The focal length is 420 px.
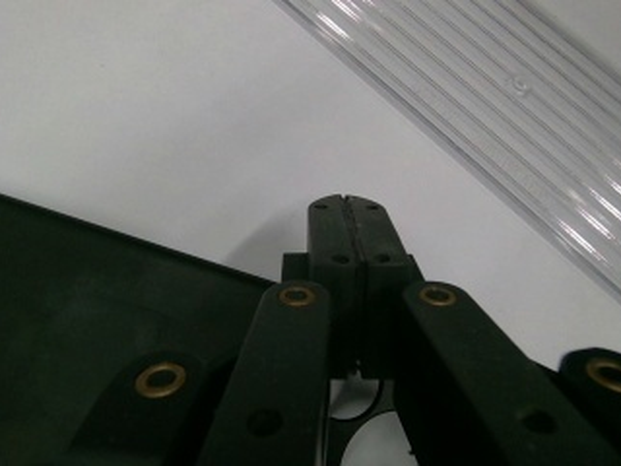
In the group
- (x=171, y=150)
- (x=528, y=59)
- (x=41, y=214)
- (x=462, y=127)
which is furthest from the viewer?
(x=528, y=59)

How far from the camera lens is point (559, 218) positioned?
0.14 meters

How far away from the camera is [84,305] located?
3.63 inches

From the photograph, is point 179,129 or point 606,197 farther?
point 606,197

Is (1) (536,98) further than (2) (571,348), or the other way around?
(1) (536,98)

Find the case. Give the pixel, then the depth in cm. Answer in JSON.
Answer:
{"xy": [51, 321], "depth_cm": 9.0}

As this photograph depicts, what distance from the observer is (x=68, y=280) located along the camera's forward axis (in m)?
0.09

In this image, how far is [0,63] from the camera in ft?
0.39

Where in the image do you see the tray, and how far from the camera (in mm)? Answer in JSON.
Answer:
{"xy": [587, 136], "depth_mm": 158}

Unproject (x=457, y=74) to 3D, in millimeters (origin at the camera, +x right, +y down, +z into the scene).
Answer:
(54, -59, 155)

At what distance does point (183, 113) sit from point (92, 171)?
0.102 feet

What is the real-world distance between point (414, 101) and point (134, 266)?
0.11m

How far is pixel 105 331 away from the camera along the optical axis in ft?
0.30

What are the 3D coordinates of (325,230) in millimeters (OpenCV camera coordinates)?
(3, -1, 90)

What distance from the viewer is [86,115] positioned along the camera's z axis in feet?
0.39

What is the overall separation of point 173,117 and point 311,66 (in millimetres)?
50

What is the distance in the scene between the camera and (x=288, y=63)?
5.59 inches

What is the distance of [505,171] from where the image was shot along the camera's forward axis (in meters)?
0.14

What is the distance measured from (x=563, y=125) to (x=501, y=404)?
145 millimetres
